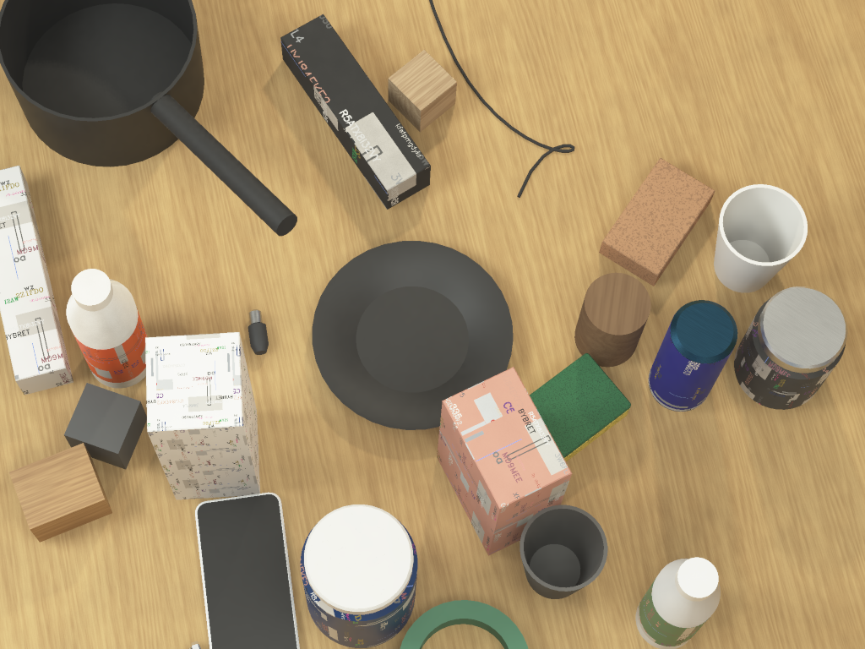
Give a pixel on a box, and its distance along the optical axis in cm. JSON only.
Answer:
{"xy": [356, 111], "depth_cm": 157.8}

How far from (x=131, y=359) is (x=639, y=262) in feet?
1.434

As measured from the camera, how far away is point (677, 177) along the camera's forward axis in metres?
1.581

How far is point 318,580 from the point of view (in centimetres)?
133.7

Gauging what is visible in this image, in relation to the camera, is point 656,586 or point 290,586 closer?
point 656,586

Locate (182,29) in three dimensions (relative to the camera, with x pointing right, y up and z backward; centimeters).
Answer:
(-22.5, 26.6, -163.8)

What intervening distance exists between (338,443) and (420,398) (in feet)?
0.257

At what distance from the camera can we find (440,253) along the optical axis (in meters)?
1.563

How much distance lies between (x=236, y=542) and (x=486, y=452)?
0.250m

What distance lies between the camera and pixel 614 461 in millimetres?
1519

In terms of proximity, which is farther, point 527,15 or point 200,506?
point 527,15

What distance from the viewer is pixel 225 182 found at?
148.3 cm

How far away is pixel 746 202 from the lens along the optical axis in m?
1.529

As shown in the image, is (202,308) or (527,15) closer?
(202,308)

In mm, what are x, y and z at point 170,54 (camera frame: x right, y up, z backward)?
(-236, 243, -1635)

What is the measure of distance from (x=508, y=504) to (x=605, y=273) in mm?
309

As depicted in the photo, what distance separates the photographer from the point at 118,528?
58.63 inches

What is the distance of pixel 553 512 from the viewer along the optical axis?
1426 millimetres

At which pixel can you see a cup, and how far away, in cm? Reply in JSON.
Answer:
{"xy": [562, 551], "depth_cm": 148.8}
